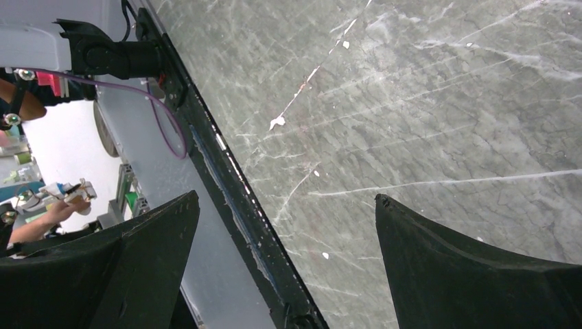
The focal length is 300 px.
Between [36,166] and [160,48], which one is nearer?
[160,48]

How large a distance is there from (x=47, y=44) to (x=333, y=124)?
1.378 ft

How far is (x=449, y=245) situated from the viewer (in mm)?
82

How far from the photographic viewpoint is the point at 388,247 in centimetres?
12.6

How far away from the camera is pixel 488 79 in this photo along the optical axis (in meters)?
0.205

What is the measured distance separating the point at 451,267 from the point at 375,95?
0.708 ft

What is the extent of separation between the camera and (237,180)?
472 millimetres

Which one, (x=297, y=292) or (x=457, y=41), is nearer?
(x=457, y=41)

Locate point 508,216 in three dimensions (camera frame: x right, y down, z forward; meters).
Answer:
(0.157, 0.040, 0.218)

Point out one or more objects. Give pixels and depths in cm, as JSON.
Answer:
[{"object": "black base rail", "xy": [226, 185], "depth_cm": 50.2}]

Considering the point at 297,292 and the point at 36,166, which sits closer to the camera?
the point at 297,292

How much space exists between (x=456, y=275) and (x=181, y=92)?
1.728 ft

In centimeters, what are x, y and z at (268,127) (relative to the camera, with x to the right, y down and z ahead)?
(-3.6, -4.6, 38.8)

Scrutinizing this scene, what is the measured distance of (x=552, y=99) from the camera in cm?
18.4

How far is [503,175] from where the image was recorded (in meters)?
0.214

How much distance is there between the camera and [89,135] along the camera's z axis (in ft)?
5.718

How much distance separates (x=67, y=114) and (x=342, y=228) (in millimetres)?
2258

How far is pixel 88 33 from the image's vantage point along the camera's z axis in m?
0.444
